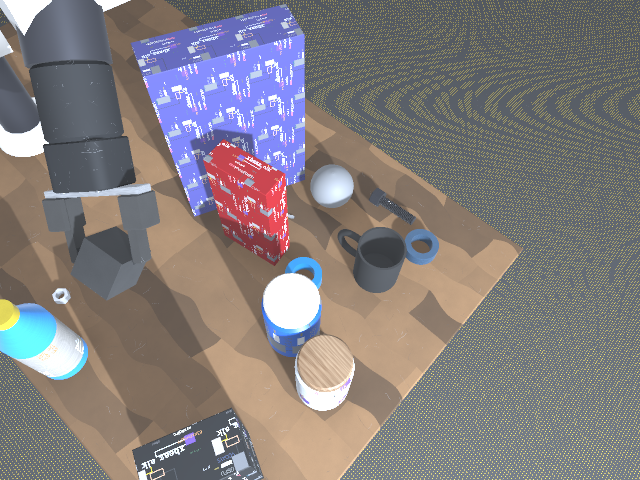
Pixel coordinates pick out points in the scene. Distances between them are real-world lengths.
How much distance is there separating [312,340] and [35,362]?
0.324m

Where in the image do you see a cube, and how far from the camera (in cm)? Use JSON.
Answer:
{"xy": [107, 263], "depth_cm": 40.3}

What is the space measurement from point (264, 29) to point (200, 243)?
0.328 meters

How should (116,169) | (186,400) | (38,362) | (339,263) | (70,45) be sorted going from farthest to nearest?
(339,263) → (186,400) → (38,362) → (116,169) → (70,45)

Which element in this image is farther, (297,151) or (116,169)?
(297,151)

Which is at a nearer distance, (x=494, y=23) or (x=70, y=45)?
(x=70, y=45)

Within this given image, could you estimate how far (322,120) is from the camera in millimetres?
879

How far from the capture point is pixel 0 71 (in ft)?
2.345

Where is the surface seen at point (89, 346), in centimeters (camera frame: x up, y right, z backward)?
(-14.4, -31.1, -67.4)

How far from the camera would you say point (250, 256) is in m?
0.746

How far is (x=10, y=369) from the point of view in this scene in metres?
1.529

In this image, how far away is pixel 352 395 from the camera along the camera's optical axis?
2.135 ft

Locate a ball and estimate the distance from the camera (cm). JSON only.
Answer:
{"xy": [332, 186], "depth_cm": 73.7}

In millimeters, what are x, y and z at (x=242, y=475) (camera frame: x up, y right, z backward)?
(-231, -76, -490)

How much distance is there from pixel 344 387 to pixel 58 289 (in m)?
0.429

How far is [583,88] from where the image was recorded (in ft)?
7.128

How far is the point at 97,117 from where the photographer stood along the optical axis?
1.234ft

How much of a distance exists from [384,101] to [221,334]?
5.385 feet

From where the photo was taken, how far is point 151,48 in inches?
21.74
